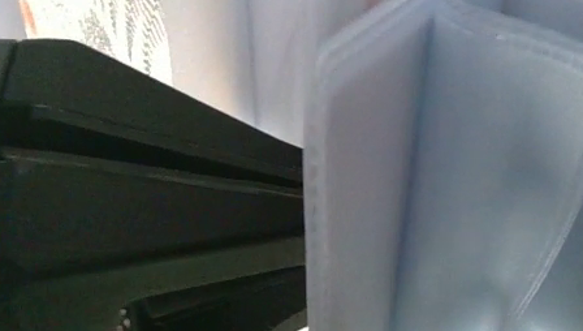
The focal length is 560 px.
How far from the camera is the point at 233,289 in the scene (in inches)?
4.82

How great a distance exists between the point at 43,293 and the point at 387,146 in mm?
50

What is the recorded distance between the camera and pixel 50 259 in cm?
7.5

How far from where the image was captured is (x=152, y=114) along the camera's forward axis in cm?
9.9

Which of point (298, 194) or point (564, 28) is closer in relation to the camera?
point (564, 28)

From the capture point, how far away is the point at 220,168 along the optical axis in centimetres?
9.9

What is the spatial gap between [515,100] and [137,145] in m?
0.060

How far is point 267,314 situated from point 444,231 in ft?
0.142

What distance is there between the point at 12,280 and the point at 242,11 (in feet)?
0.309

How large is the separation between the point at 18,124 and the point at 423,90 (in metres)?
0.061

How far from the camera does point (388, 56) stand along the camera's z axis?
0.247 ft

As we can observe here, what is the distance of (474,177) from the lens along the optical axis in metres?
0.088

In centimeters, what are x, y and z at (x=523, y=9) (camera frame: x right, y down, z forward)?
(3.6, -2.4, 8.3)

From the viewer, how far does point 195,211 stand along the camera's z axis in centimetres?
8.7

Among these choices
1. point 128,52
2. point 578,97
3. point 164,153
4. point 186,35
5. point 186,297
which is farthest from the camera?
point 128,52

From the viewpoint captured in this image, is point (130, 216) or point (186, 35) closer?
point (130, 216)

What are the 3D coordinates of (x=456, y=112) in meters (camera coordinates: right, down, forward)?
(0.026, -0.008, 0.084)

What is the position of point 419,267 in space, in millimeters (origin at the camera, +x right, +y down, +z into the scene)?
(24, 19, 102)

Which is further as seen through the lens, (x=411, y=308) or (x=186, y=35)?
(x=186, y=35)

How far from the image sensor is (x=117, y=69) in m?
0.103

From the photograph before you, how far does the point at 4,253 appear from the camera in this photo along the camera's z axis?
74mm

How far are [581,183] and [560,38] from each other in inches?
0.85

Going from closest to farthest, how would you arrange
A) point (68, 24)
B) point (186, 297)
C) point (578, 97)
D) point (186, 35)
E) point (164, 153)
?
point (578, 97), point (164, 153), point (186, 297), point (186, 35), point (68, 24)
